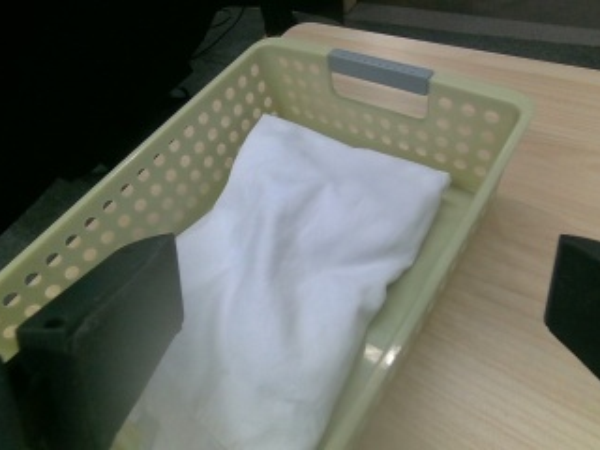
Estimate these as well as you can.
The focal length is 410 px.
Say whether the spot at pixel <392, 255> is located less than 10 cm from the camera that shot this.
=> no
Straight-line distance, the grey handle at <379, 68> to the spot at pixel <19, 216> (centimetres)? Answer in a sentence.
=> The grey handle at <379, 68> and the spot at pixel <19, 216> are 137.3 cm apart.
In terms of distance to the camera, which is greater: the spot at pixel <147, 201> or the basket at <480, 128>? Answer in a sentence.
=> Measured from the camera, the farther of the spot at pixel <147, 201> and the basket at <480, 128> is the spot at pixel <147, 201>.
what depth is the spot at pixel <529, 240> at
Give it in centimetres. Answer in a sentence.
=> The spot at pixel <529, 240> is at a depth of 26.0 cm.
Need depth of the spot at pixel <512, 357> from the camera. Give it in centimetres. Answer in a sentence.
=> From the viewpoint of this photo, the spot at pixel <512, 357> is 22.3 cm away.
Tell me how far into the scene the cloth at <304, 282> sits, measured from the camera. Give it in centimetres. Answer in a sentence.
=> The distance from the camera to the cloth at <304, 282> is 24.7 cm.
